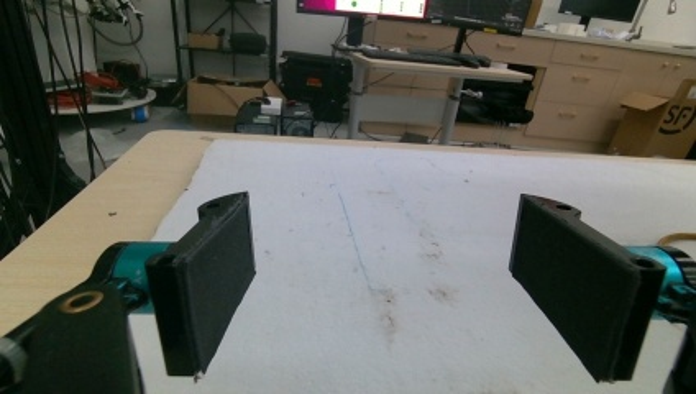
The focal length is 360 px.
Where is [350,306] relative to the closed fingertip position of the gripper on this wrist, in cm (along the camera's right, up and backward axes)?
(-0.8, -5.7, -9.6)

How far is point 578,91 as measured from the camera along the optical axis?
2721 mm

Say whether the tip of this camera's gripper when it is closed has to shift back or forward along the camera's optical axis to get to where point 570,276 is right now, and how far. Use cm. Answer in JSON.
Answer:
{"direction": "back", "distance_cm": 3.4}

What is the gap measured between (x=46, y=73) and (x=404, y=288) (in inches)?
110.41

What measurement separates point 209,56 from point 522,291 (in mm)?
3197

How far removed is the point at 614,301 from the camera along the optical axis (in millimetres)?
67

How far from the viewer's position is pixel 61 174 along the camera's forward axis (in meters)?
0.984

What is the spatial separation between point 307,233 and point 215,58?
3086 mm

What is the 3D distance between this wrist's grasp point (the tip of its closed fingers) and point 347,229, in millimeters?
173

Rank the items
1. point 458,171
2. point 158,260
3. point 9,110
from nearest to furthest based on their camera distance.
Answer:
point 158,260, point 458,171, point 9,110

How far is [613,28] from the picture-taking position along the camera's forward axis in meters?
2.856

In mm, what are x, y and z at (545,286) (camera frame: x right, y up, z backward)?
(49, -22, -89)

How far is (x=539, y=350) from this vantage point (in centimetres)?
19.3

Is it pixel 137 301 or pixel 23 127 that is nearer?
pixel 137 301

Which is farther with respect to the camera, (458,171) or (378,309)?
(458,171)

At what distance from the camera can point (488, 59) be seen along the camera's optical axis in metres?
1.793

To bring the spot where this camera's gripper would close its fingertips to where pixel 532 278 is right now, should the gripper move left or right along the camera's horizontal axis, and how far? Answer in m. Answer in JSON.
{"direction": "right", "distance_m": 0.039}

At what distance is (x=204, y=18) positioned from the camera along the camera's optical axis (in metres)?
2.897

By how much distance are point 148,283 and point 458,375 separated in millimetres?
159

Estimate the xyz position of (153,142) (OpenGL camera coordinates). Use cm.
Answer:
(-25.2, 7.1, -45.8)

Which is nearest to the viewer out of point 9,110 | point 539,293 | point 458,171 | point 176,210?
point 539,293

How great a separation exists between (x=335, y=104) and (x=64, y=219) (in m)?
2.536

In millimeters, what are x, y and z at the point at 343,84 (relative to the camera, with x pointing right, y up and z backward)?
(-33, 836, -2644)

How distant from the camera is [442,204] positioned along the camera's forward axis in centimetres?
33.9

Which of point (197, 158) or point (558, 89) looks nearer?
point (197, 158)

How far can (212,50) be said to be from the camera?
8.922ft

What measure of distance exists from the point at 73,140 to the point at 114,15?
2.861ft
